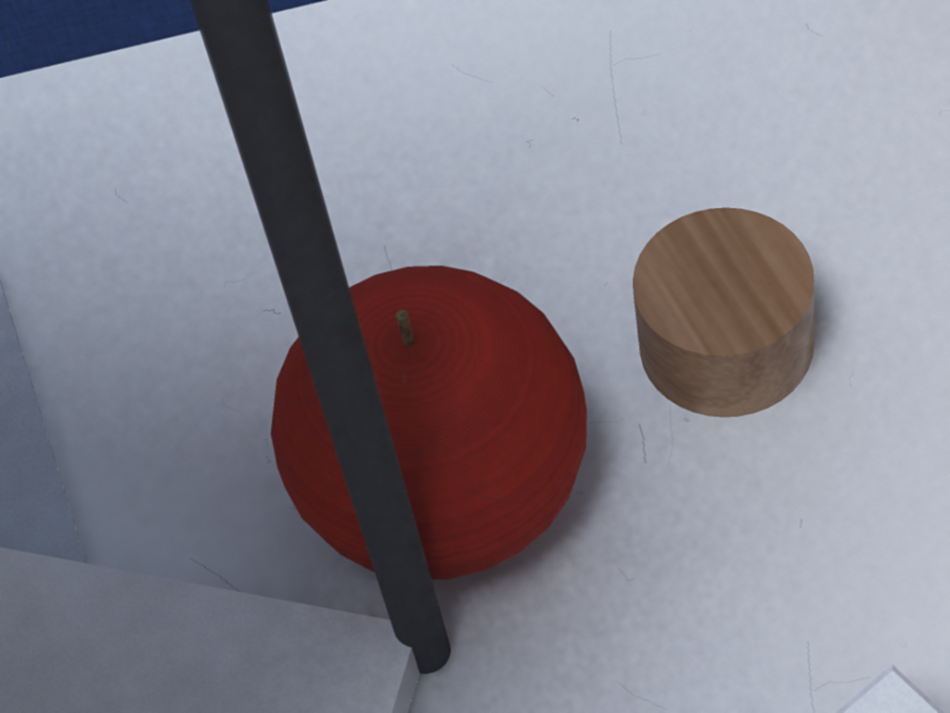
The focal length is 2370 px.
Work out how far the cylinder at (725,311) is from the camera's viewpoint. In inches, please.
Answer:
21.2
please estimate depth for the surface at (938,98)
In inches, please.
Answer:
23.5
What distance separates the surface at (885,374) from the camera in inches?
Answer:
21.8
Can you tell how far the surface at (577,274) is from the camera in inches?
Answer:
22.8
So how far away from us is the surface at (776,328) in this picture in inches?
Answer:
21.0
